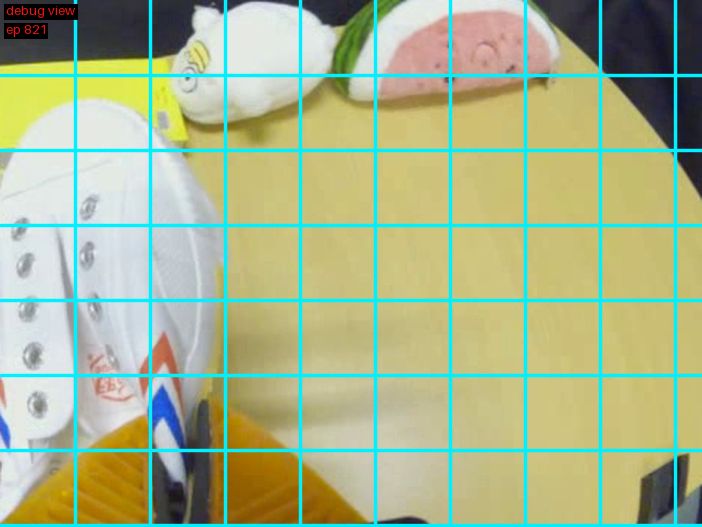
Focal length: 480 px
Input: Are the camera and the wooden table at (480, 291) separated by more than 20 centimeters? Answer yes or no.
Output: yes
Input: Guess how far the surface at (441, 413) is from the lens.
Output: 22.5 centimeters
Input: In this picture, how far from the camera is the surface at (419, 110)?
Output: 32.7 centimeters
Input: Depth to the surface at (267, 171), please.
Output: 29.3 centimeters
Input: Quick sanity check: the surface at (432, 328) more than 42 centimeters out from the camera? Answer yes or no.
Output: no
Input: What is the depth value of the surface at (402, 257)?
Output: 26.7 centimeters
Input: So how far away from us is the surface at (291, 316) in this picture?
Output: 24.5 centimeters
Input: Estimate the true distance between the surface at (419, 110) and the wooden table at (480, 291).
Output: 15.7 centimeters
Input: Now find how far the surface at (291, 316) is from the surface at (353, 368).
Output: 4.5 centimeters
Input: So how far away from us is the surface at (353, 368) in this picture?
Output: 23.4 centimeters
